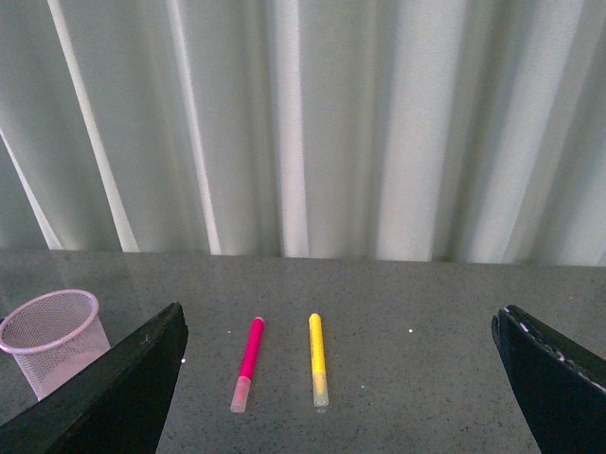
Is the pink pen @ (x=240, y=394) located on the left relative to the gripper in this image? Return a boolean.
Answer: true
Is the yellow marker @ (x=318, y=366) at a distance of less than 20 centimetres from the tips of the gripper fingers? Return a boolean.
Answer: false
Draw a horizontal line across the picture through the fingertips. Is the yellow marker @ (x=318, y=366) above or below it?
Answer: below
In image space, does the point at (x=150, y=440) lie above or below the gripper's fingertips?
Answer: below
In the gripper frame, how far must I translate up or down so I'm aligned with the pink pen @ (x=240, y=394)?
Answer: down 28.8 centimetres
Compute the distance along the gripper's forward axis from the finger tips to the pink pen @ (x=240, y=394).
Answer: 18.8 centimetres
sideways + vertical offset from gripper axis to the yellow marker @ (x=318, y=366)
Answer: right 0.9 centimetres, then down 28.5 centimetres
